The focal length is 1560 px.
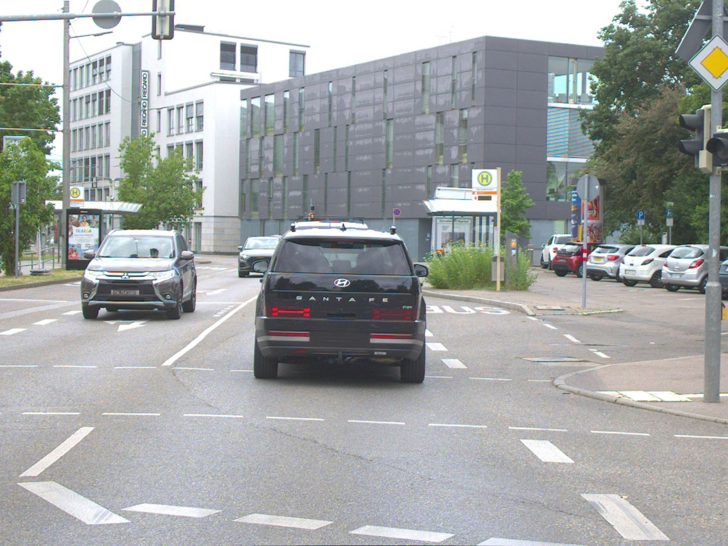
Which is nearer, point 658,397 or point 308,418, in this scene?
point 308,418

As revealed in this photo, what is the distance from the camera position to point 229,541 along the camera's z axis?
8164 mm

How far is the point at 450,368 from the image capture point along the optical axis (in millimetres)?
19782

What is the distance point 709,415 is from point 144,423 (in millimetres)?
5566

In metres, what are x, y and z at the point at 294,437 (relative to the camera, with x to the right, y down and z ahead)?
(-0.54, 1.29, 12.25)

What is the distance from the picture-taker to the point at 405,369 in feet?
53.4

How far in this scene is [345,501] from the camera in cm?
942

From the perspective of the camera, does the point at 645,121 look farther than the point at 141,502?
Yes

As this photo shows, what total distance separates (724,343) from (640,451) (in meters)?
13.5

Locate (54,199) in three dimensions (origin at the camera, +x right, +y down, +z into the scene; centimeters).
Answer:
(-956, -225, 4824)

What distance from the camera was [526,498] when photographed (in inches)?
382

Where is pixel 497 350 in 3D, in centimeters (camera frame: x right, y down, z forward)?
(202, 116, 2359)

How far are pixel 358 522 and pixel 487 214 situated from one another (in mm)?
40711

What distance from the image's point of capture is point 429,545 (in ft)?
26.8

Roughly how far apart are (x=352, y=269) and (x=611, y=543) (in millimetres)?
8100

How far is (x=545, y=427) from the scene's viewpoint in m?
14.0

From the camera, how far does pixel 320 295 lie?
15960 mm

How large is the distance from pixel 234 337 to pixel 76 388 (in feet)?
27.1

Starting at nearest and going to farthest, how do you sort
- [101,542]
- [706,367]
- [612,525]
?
[101,542], [612,525], [706,367]

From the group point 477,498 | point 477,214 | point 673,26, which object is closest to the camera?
point 477,498

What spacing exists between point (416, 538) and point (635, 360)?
1398 cm

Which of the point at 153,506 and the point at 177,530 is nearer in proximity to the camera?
the point at 177,530

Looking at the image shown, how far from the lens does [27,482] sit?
9926 mm
